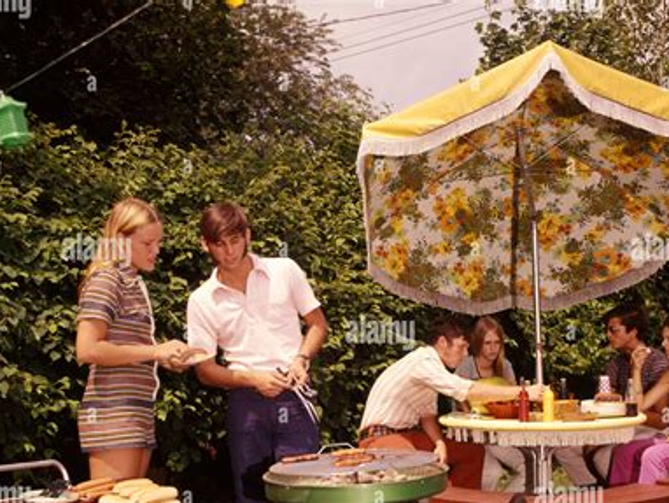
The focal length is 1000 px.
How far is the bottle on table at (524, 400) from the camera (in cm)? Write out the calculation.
Edges: (525, 380), (523, 421)
Actual size: about 25.2 cm
Size in pixels = sqrt((525 - 523)^2 + (421 - 380)^2) = 41 px
Distance = focal length * actual size / size in pixels = 1000 * 25.2 / 41 = 614.6 cm
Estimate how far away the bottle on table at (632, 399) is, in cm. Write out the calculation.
Edges: (629, 378), (632, 416)
Actual size: about 24.8 cm
Size in pixels = sqrt((632 - 629)^2 + (416 - 378)^2) = 38 px
Distance = focal length * actual size / size in pixels = 1000 * 24.8 / 38 = 652.6 cm
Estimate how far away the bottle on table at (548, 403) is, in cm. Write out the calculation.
Edges: (548, 386), (548, 421)
Actual size: about 21.9 cm
Size in pixels = 421 - 386 = 35 px
Distance = focal length * actual size / size in pixels = 1000 * 21.9 / 35 = 625.7 cm
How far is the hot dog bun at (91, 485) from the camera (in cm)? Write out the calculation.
Edges: (71, 489), (116, 483)
Actual size: about 18.7 cm
Size in pixels = sqrt((116 - 71)^2 + (489 - 483)^2) = 45 px
Distance = focal length * actual size / size in pixels = 1000 * 18.7 / 45 = 415.6 cm
